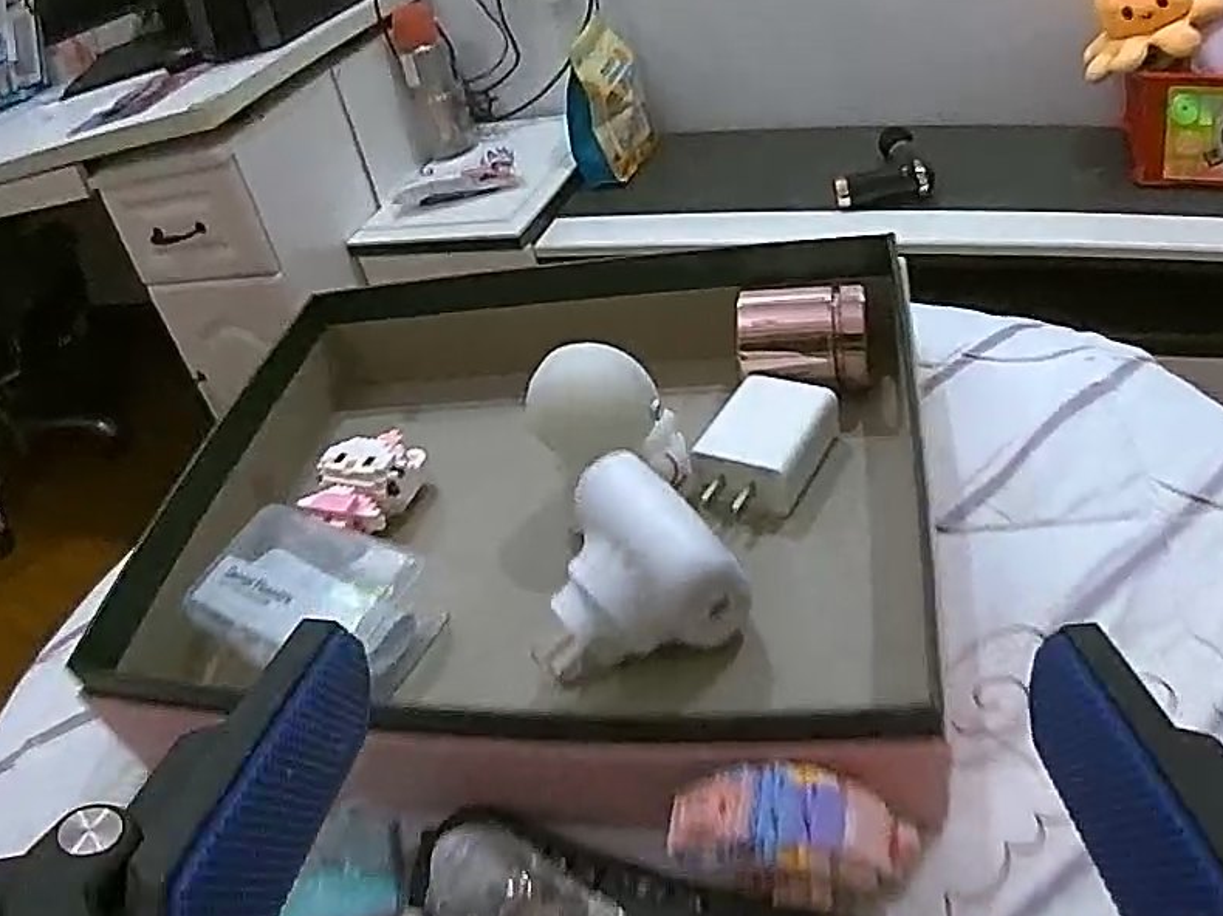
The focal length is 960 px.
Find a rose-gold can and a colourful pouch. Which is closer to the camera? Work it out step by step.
Rose-gold can: at (804, 338), depth: about 37.1 cm
Colourful pouch: at (791, 816), depth: about 19.7 cm
Depths: 19.7 < 37.1
Closer: colourful pouch
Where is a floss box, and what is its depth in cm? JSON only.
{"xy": [301, 593], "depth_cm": 30.5}
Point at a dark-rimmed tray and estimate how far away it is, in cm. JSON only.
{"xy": [929, 531], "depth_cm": 26.0}
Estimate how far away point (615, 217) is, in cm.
127.6
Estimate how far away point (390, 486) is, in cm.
36.4
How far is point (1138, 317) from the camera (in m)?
1.06
